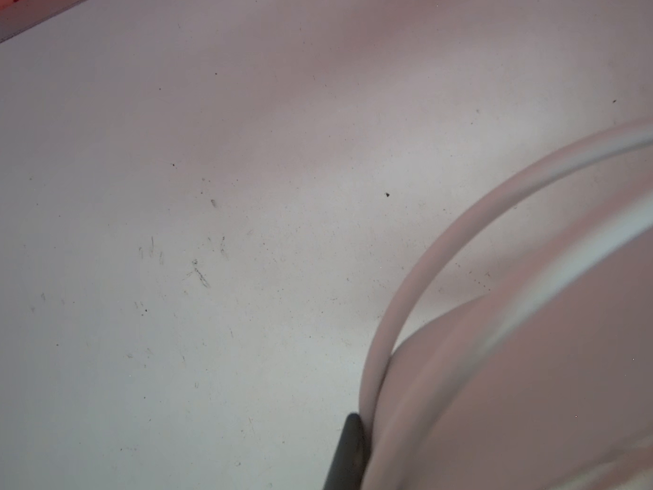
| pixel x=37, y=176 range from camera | 286 mm |
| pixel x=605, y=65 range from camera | 178 mm |
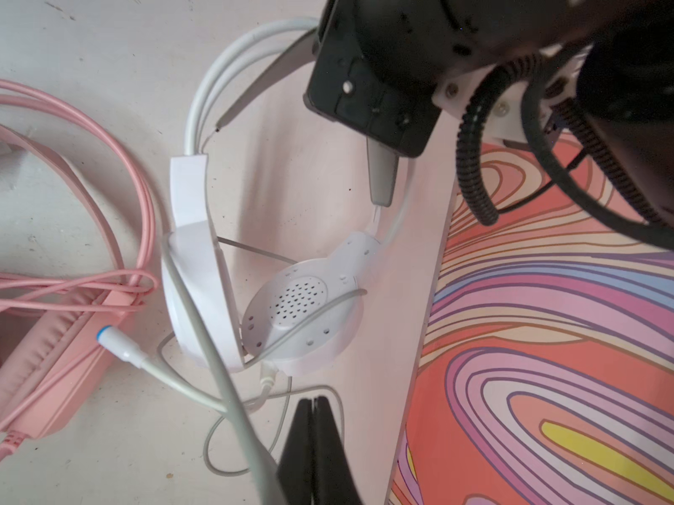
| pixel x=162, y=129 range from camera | 243 mm |
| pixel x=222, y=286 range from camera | 167 mm |
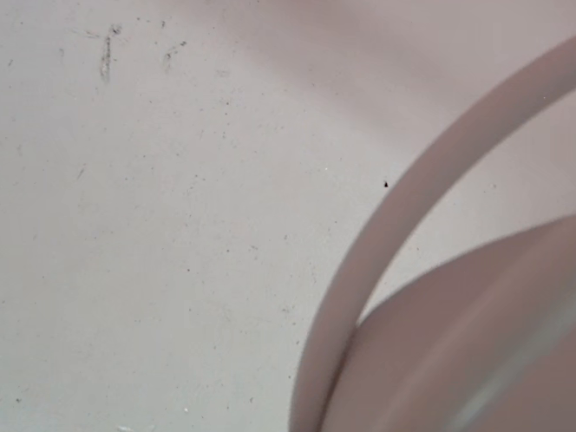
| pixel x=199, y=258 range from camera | 267 mm |
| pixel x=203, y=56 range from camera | 256 mm |
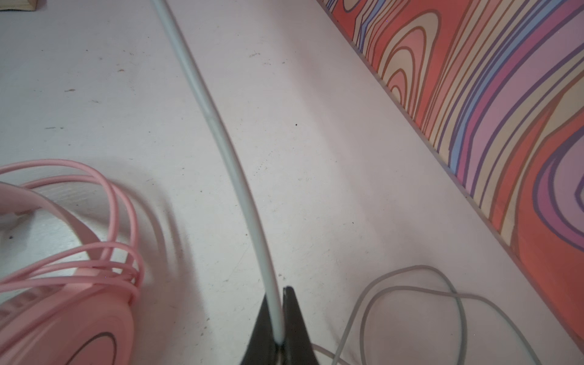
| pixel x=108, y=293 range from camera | 139 mm |
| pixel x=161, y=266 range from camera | 200 mm |
